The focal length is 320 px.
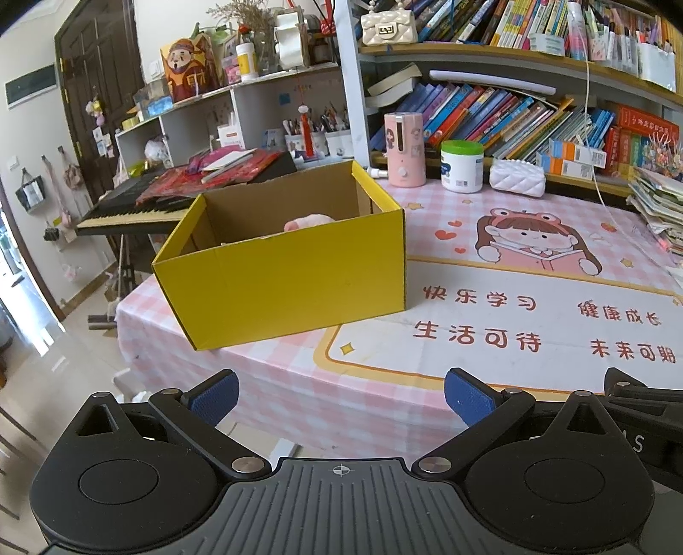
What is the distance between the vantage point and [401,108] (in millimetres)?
716

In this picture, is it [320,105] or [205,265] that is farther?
[320,105]

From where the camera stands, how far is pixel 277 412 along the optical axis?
1.221 feet

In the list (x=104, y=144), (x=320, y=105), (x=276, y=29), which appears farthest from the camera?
(x=104, y=144)

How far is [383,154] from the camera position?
0.787 meters

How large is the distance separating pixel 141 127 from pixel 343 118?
1.017 m

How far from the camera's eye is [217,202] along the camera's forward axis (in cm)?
44.3

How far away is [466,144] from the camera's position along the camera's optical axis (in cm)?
59.3

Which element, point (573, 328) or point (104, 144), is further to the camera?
point (104, 144)

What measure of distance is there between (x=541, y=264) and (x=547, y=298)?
83 mm

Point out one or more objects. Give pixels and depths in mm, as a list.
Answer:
- pink checked table mat [534, 308]: 323 mm
- yellow cardboard box [290, 278]: 296 mm
- keyboard [132, 205]: 880 mm

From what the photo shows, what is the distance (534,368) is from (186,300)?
346 mm

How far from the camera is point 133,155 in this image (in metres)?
1.184

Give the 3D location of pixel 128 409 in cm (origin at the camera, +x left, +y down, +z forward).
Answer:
(6.7, 3.6, 7.8)

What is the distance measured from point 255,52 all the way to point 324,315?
91.2 centimetres

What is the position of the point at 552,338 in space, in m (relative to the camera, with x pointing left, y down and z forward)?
(-0.222, 0.046, 0.284)

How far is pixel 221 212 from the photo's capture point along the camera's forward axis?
1.486ft

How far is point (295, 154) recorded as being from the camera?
0.934 metres
